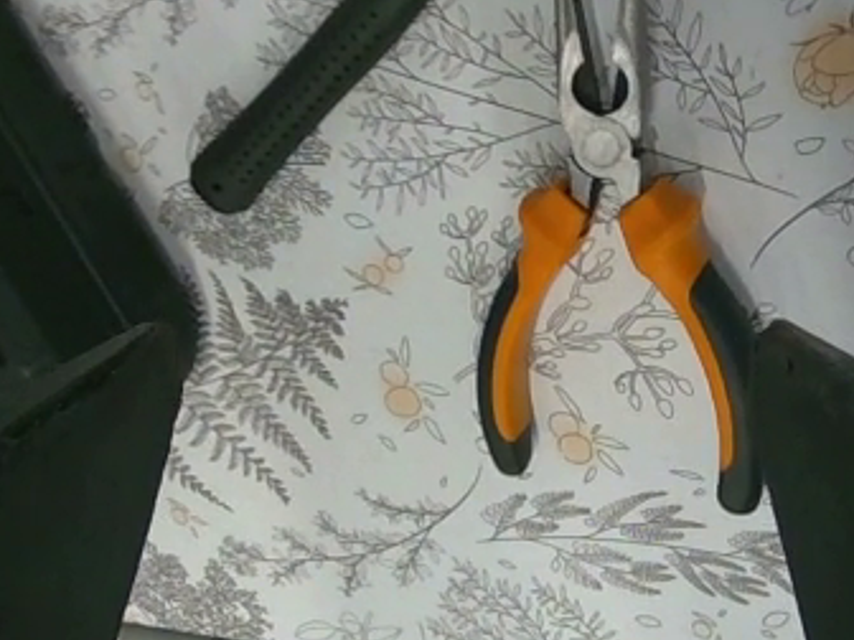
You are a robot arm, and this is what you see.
[request] Would the black dotted tool handle have to move leftward in the picture to reach its centre? Return JSON.
[reply] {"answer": "no"}
[request] Is less or more of the black dotted tool handle found on the photo's left half than on its right half? Return JSON.
[reply] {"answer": "more"}
